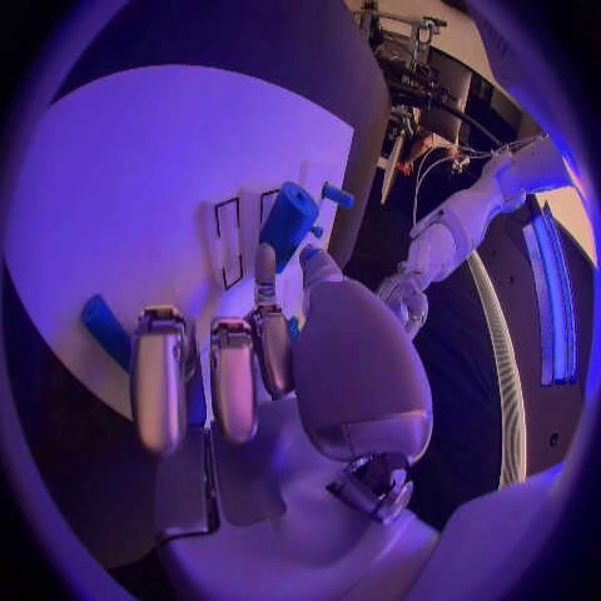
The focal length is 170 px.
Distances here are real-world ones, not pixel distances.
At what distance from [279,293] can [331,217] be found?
0.16m

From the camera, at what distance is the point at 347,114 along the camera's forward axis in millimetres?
192

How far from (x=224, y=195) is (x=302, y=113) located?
0.339 feet

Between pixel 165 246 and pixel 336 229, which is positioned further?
pixel 336 229

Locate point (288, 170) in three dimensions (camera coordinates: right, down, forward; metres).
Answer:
(-0.007, -0.100, 0.145)

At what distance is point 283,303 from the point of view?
0.27 metres

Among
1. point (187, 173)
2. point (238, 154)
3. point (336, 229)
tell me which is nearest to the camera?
point (187, 173)

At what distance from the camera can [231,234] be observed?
11.7 cm

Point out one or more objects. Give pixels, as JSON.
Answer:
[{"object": "board", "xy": [149, 164]}, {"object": "blue bar", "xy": [107, 328]}]

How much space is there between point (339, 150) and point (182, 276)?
251 mm

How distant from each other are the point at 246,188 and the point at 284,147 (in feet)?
0.17

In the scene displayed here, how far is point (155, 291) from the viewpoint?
0.08 metres

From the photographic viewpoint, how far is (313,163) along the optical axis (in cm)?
17.3

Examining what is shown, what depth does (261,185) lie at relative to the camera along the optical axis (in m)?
0.12

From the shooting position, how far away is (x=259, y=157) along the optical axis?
11.0 cm

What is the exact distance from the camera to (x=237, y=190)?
0.11 m

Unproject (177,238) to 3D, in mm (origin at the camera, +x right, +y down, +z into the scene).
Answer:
(-71, -30, 84)

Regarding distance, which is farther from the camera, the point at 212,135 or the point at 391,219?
the point at 391,219
